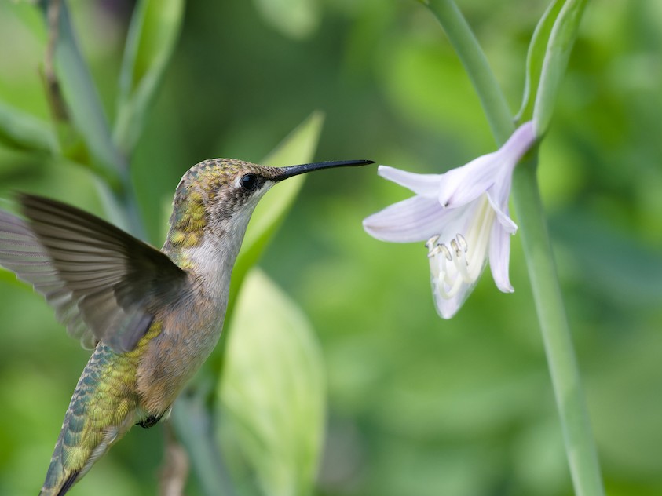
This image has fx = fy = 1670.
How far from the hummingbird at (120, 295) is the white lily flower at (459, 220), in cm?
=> 6.2 centimetres
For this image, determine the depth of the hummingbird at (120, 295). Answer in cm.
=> 30.2 centimetres
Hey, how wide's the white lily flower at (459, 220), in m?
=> 0.026 metres
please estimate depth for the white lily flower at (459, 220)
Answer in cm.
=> 29.6 centimetres
